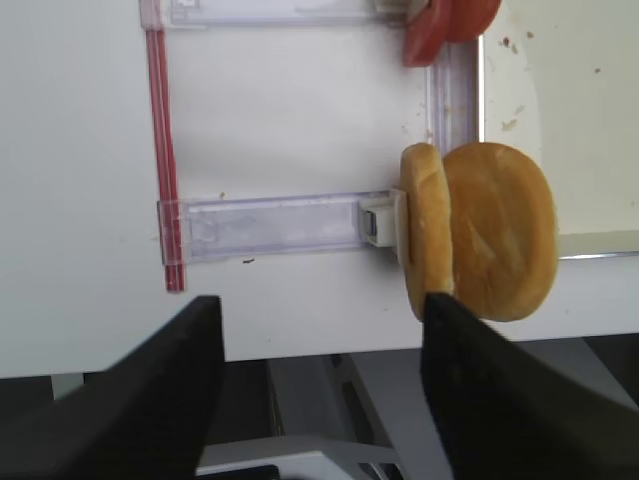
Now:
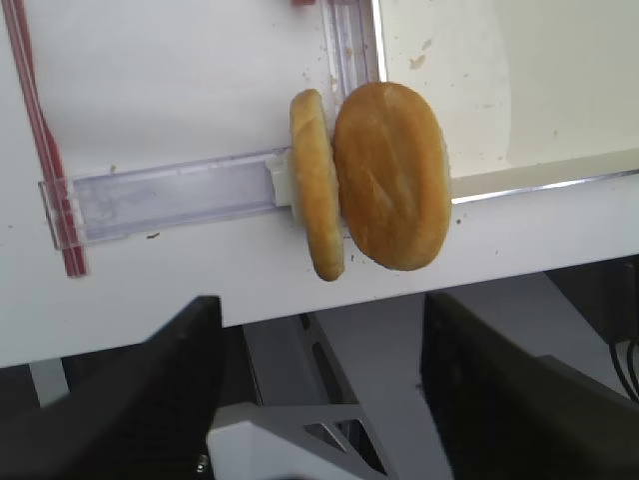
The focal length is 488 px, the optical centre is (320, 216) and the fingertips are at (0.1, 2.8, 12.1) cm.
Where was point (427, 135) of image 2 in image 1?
[540, 197]
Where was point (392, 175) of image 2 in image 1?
[498, 229]
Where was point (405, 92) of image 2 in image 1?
[518, 155]
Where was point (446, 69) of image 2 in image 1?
[536, 134]
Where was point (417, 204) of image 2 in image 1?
[526, 260]
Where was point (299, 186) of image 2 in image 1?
[415, 231]
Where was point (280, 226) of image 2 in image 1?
[368, 264]
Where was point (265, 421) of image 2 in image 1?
[332, 454]
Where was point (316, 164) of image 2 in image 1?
[439, 214]
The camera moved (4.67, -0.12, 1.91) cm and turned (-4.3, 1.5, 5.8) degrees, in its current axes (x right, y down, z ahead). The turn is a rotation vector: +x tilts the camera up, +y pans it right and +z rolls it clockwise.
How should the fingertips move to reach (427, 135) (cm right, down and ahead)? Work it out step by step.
Match in image 1: (540, 197)
Lens distortion: small
Without the rotation = (540, 197) rotated by (4.3, -1.5, -5.8) degrees = (522, 139)
Disparity in x = 522 - 427 = 95 px
Pixels from centre = 522 - 320 = 202 px
Depth = (focal length · move right - pixels from centre · move ahead) / disparity = (488 · 4.67 - 202 · 1.91) / 95 = (2278.96 - 385.82) / 95 = 1893.14 / 95 = 19.9 cm
Right of the camera = (x - centre x) · depth / focal length = (427 - 320) · 19.9 / 488 = 4.4 cm
Down from the camera = (y - centre y) · depth / focal length = (135 - 216) · 19.9 / 488 = -3.3 cm
Offset = (right, down, depth) - fingertips = (4.4, -3.3, 19.9) - (0.1, 2.8, 12.1) = (4.3, -6.1, 7.8) cm
Would the fingertips close on that exact spot? no
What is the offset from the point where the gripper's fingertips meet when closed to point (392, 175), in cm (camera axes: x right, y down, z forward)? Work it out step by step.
Match in image 1: (498, 229)
Lens distortion: small
Without the rotation = (498, 229) rotated by (4.3, -1.5, -5.8) degrees = (483, 175)
Disparity in x = 483 - 392 = 91 px
Pixels from centre = 483 - 320 = 163 px
Depth = (focal length · move right - pixels from centre · move ahead) / disparity = (488 · 4.67 - 163 · 1.91) / 91 = (2278.96 - 311.33) / 91 = 1967.63 / 91 = 21.6 cm
Right of the camera = (x - centre x) · depth / focal length = (392 - 320) · 21.6 / 488 = 3.2 cm
Down from the camera = (y - centre y) · depth / focal length = (175 - 216) · 21.6 / 488 = -1.8 cm
Offset = (right, down, depth) - fingertips = (3.2, -1.8, 21.6) - (0.1, 2.8, 12.1) = (3.1, -4.6, 9.5) cm
Would the fingertips close on that exact spot? no
